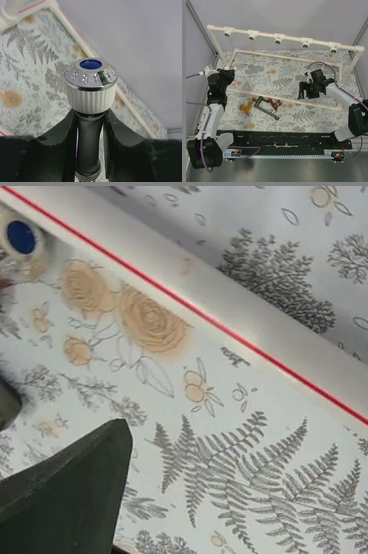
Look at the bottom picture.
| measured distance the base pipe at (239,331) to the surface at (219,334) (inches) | 0.4 |
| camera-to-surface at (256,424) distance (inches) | 9.4 |
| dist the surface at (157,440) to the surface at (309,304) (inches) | 4.8 |
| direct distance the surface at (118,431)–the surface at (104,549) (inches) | 1.3 |
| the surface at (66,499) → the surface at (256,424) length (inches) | 5.8 |
